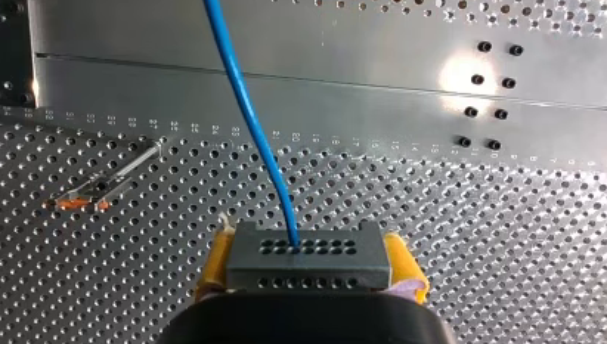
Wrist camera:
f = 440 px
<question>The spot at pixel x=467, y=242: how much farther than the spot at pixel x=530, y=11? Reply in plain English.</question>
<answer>Relative to the spot at pixel x=530, y=11, the spot at pixel x=467, y=242 is further back by 6.5 cm.</answer>
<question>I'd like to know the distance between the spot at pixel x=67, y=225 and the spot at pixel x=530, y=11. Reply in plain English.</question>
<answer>A string stretched from the spot at pixel x=67, y=225 to the spot at pixel x=530, y=11 would measure 50.1 cm.</answer>
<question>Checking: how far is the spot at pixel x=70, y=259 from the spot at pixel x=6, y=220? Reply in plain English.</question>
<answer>Straight-line distance, the spot at pixel x=70, y=259 to the spot at pixel x=6, y=220: 7.4 cm.</answer>
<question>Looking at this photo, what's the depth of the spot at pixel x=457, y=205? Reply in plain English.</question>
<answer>From where the picture was taken, the spot at pixel x=457, y=205 is about 46.4 cm away.</answer>
